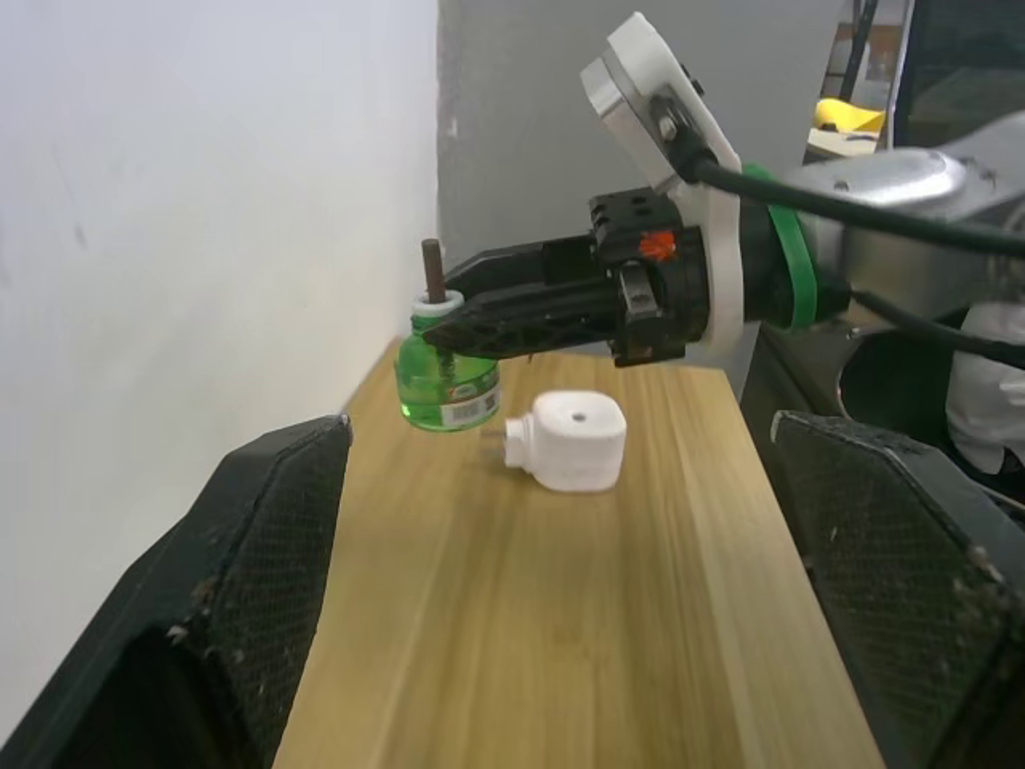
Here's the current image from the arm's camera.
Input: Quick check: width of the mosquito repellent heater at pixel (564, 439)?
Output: About 7.3 cm across.
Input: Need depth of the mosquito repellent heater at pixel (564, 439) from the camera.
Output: 37.2 cm, roughly.
